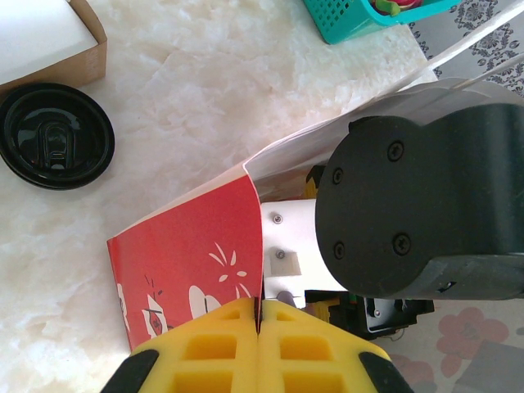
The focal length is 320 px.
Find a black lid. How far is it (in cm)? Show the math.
Position in the image: (57, 137)
Endpoints: (57, 84), (57, 188)
Span in the image = 188 - 84 = 104 px
Physical span: about 9.0 cm
Depth = focal length * physical span / span in the image = 320 * 9.0 / 104 = 27.7 cm
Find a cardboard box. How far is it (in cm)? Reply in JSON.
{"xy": [84, 67], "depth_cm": 29.8}
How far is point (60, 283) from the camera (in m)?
0.28
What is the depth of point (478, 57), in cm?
63.1
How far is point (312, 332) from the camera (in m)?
0.07
